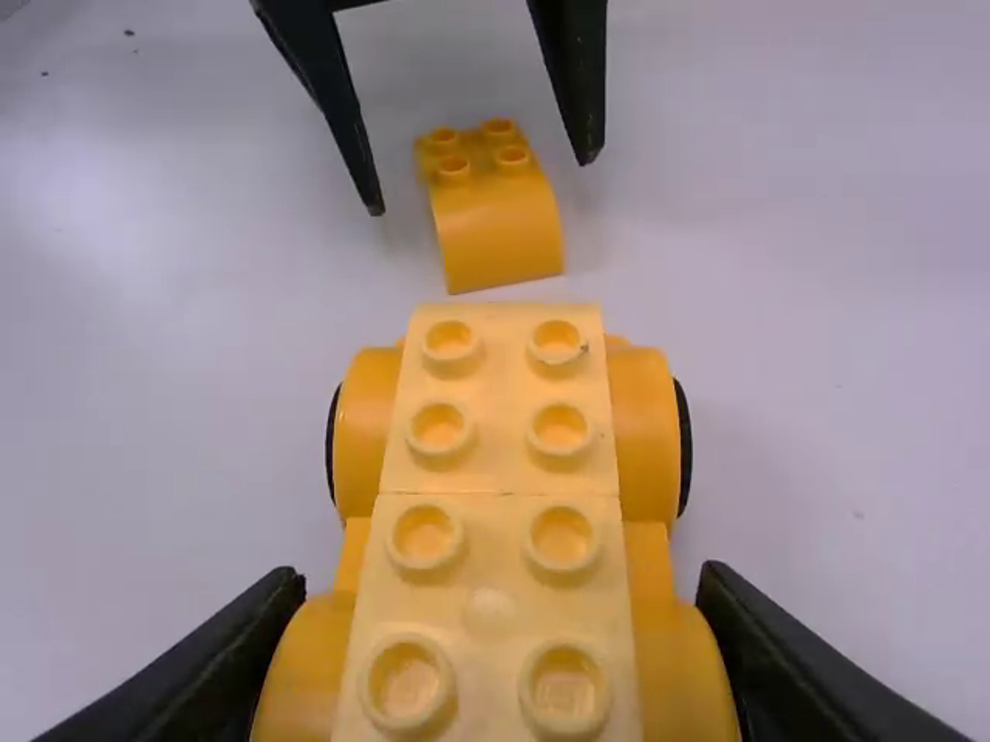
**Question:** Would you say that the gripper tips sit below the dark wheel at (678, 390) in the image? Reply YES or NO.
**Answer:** YES

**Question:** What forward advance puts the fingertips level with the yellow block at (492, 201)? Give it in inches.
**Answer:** 3.5 inches

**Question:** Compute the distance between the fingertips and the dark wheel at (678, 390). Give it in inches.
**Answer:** 1.8 inches

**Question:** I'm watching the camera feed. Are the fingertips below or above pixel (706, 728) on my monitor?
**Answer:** above

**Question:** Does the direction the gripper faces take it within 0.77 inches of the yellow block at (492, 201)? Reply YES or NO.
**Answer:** NO

